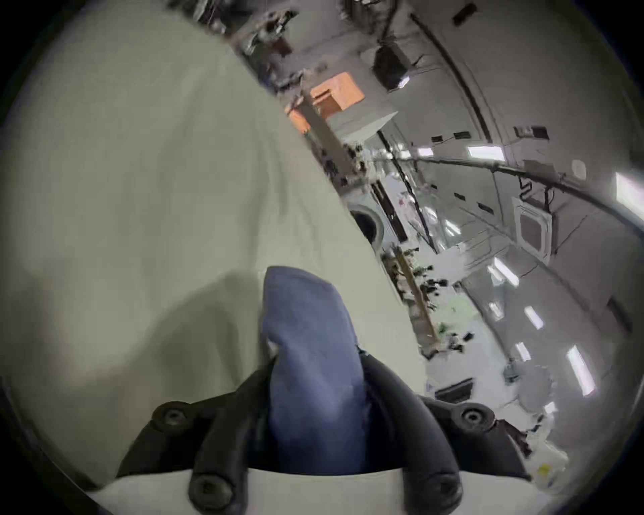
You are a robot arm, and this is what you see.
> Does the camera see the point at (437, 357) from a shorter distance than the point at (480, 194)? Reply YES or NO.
YES
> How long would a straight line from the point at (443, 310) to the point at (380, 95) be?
I get 6.86 metres.
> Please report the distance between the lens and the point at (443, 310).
Looks like 4.74 metres.
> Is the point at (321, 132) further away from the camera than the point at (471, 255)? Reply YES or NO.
NO
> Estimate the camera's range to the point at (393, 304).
Estimated at 0.83 metres.
